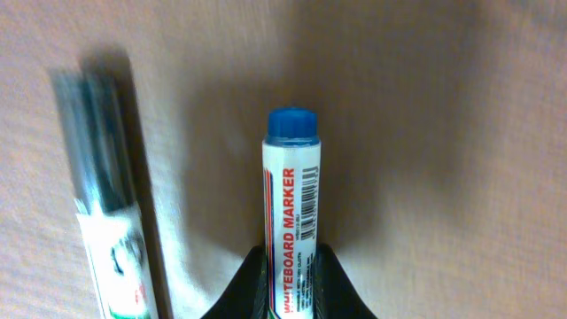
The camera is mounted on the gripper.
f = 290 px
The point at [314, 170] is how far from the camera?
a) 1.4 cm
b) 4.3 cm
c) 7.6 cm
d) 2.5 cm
c
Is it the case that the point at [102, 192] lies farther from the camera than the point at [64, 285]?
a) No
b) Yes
a
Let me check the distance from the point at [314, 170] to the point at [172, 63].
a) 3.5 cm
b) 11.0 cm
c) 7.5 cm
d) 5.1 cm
d
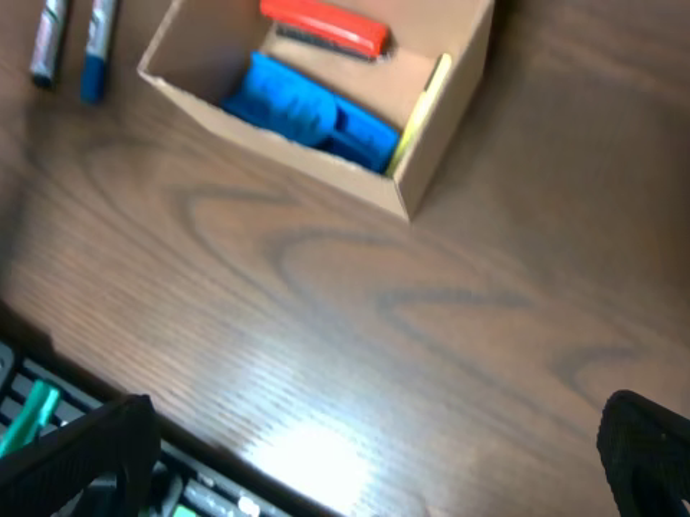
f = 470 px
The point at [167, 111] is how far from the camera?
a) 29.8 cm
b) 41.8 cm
b
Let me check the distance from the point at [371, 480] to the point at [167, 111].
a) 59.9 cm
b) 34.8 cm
b
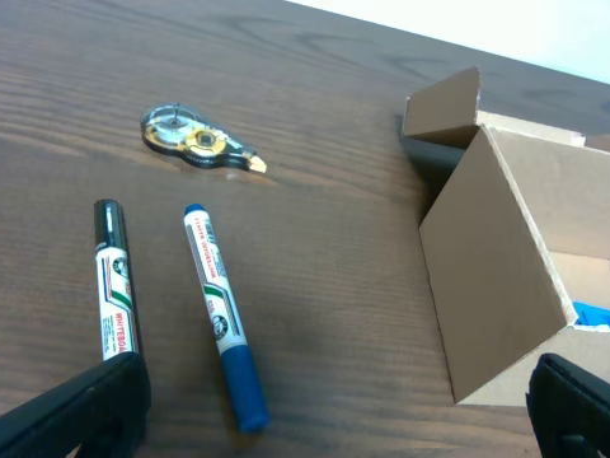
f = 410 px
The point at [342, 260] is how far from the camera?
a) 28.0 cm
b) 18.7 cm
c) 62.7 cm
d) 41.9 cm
a
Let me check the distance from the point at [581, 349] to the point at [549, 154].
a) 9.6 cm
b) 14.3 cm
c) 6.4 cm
b
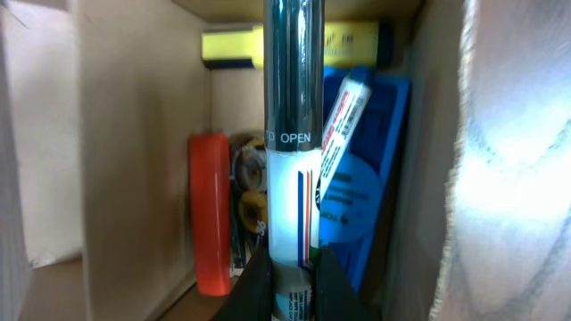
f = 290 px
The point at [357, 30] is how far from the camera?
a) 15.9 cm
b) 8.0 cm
a
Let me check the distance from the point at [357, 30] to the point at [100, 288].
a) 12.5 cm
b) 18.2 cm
b
